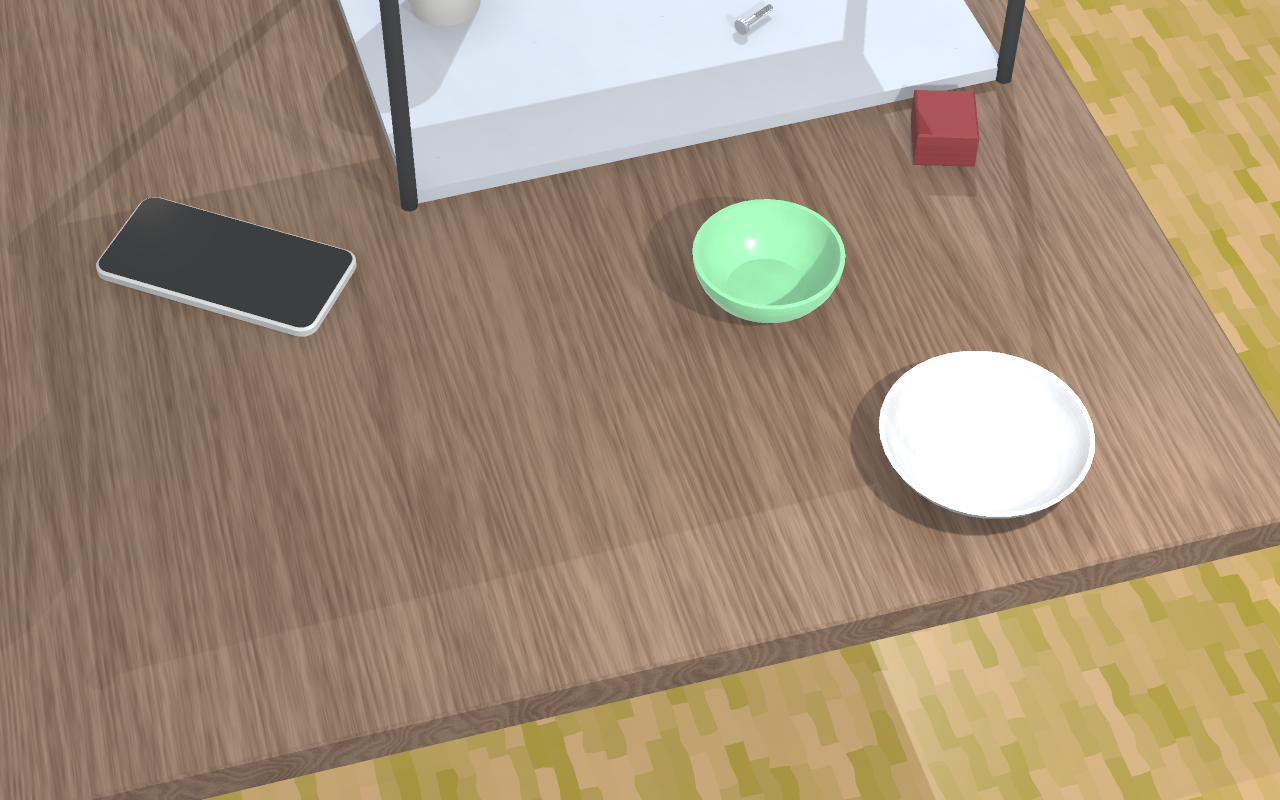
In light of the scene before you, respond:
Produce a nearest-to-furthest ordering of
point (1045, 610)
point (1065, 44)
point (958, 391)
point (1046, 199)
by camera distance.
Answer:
point (958, 391)
point (1046, 199)
point (1045, 610)
point (1065, 44)

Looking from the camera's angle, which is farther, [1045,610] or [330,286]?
[1045,610]

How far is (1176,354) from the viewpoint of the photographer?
1413 mm

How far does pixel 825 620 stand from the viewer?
4.193 feet

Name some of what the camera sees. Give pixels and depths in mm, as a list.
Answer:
- bolt (745,24): 1585 mm
- block (944,128): 1506 mm

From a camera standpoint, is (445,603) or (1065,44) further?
(1065,44)

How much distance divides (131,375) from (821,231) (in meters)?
0.45

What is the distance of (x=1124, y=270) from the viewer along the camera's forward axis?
4.792ft

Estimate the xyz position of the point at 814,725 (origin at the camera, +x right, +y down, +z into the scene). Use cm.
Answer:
(15.3, 28.5, 193.7)

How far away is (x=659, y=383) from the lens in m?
1.39

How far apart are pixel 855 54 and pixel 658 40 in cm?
14.2

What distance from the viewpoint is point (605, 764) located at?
1911mm

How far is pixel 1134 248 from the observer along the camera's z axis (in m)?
1.47

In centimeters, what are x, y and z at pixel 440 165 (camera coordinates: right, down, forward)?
(-13.6, -16.0, 150.4)

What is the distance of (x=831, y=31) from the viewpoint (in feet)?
5.24

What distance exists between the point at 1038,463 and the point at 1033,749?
64.0 centimetres

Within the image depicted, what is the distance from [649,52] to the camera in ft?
5.18

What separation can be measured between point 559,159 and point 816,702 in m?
0.65
